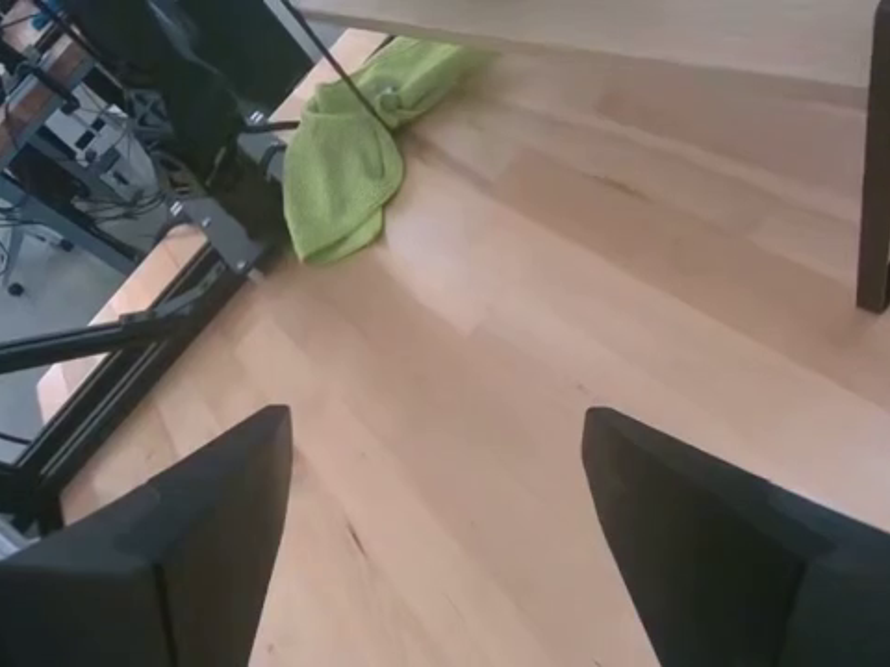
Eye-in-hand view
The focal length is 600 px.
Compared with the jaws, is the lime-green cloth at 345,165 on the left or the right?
left

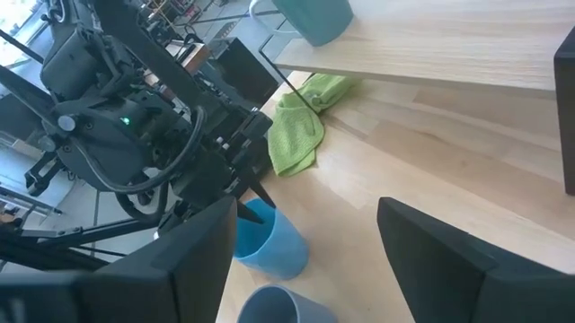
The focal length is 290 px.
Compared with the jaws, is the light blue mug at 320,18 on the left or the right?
right

